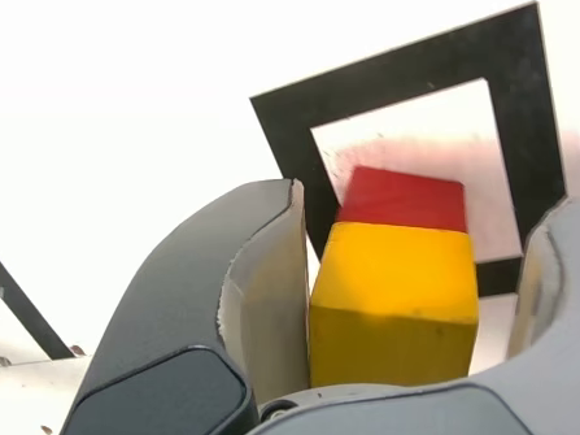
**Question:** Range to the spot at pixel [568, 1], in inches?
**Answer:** Close to 5.7 inches.

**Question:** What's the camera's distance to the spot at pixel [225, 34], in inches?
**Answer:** Close to 6.9 inches.

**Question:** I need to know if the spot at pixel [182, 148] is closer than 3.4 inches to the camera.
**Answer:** No.

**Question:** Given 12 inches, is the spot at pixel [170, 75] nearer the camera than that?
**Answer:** Yes.

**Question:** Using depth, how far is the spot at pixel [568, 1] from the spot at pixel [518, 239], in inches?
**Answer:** The distance is about 3.2 inches.

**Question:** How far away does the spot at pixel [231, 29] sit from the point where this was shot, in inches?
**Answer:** About 6.9 inches.

